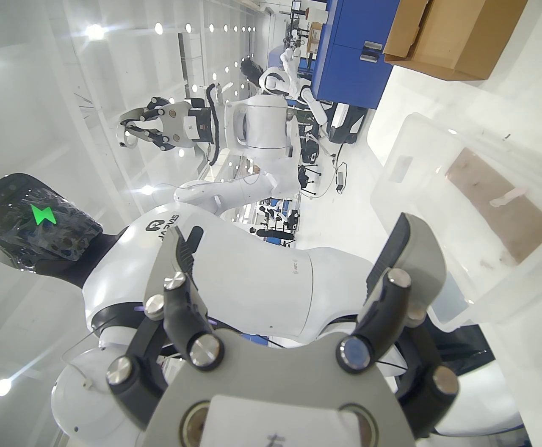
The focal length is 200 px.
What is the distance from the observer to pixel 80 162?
269.1cm

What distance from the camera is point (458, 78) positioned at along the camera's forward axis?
30.8cm

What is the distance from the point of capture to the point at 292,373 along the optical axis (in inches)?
2.16

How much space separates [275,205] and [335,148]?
69.35 inches

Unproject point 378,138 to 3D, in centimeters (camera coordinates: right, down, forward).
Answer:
(30.7, -23.6, 62.5)

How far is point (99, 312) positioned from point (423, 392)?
0.45 meters

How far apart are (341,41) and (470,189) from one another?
121.5cm

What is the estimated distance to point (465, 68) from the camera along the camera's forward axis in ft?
0.97

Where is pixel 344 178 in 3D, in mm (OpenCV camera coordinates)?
(822, -447, 2552)

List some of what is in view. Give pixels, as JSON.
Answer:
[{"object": "clear bin", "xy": [406, 139]}]

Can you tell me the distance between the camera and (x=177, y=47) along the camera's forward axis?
400.8 centimetres

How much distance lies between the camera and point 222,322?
0.39 metres

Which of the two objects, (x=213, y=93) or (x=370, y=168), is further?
(x=370, y=168)

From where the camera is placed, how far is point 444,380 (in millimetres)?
62

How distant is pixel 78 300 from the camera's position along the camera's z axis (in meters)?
2.63

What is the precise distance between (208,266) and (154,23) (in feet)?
16.72

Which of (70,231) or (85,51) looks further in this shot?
(85,51)

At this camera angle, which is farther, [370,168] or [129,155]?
[129,155]
